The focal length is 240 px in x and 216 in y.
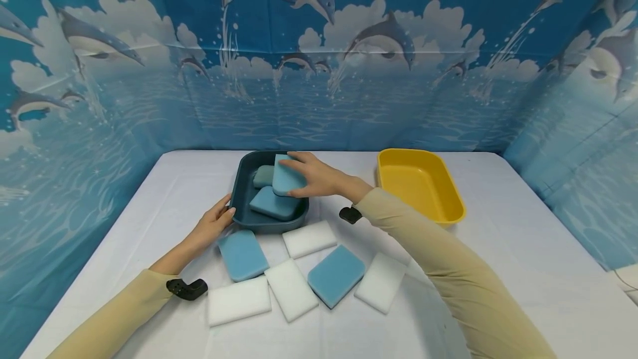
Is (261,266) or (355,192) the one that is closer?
(355,192)

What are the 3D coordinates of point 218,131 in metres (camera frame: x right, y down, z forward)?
(-0.250, -0.145, 0.647)

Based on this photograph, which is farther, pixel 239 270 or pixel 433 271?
pixel 239 270

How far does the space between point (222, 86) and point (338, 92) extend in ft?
0.871

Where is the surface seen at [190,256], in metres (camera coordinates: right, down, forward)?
(-0.202, 0.144, 0.398)

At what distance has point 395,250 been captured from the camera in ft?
1.551

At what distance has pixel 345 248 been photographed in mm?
461

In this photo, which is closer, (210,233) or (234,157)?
(210,233)

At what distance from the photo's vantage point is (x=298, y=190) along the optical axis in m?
0.445

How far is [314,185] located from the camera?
1.392 ft

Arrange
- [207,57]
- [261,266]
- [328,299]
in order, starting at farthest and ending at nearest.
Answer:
[207,57] > [261,266] > [328,299]

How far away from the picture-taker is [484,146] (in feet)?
2.320

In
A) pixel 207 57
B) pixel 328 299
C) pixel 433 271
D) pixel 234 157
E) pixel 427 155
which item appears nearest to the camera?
pixel 433 271

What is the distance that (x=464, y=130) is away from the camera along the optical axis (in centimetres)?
65.3

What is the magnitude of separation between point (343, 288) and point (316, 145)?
43.4 centimetres

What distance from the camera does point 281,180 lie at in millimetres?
469

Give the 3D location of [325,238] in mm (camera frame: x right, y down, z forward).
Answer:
(31, 135, 488)

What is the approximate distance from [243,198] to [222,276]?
0.197 meters

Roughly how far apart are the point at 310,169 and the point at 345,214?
11.4 centimetres

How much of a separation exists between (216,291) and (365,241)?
0.299 metres

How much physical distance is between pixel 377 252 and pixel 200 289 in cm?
32.6

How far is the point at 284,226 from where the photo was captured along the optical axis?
0.503 meters

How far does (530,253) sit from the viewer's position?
0.481m
